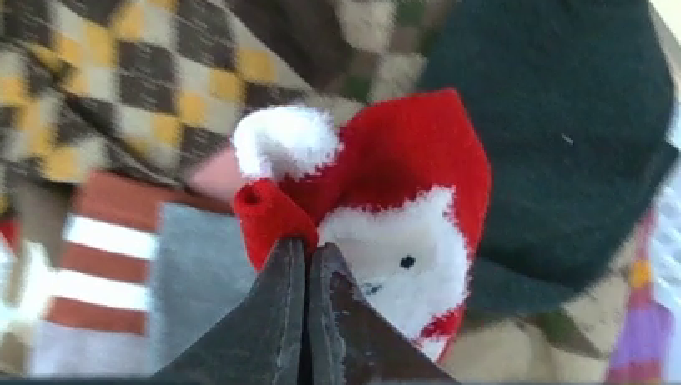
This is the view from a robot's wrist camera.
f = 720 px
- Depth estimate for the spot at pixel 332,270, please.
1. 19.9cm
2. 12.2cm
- 2. 12.2cm
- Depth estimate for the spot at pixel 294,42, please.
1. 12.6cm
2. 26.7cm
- 2. 26.7cm
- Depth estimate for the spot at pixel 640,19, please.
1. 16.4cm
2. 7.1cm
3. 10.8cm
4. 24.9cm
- 4. 24.9cm
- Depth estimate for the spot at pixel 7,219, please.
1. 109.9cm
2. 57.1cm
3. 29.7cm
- 3. 29.7cm
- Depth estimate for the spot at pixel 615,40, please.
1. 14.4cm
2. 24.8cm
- 2. 24.8cm
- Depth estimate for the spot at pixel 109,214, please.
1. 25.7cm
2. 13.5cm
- 1. 25.7cm
